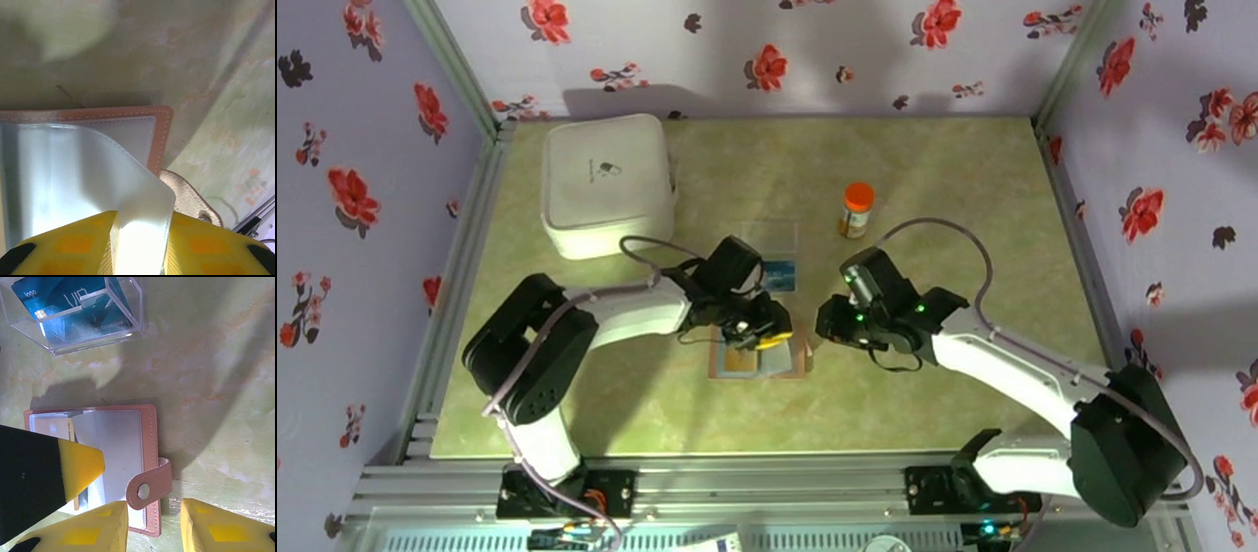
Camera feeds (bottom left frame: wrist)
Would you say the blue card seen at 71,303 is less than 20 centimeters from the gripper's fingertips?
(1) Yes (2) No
(1) Yes
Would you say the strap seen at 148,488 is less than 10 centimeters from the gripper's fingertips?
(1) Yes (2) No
(1) Yes
